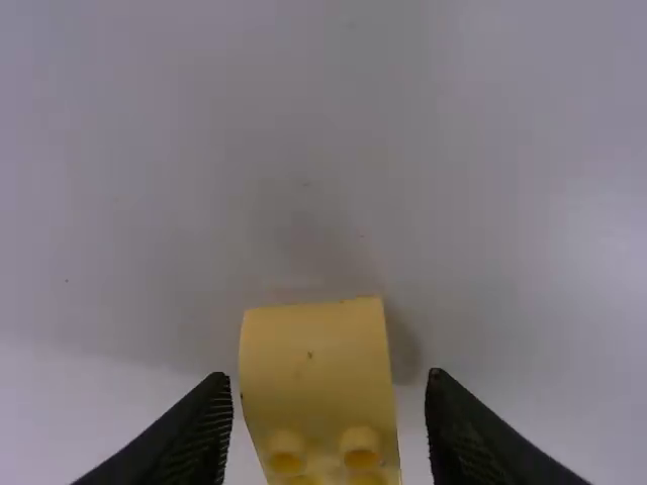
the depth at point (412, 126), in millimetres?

The camera is 74 millimetres from point (412, 126).

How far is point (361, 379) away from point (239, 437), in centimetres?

Approximately 5.7 centimetres.

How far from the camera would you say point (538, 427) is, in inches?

4.2 inches.

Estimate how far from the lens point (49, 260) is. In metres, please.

0.091 metres from the camera.

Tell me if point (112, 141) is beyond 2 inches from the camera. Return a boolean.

true

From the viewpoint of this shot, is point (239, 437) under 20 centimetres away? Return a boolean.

true

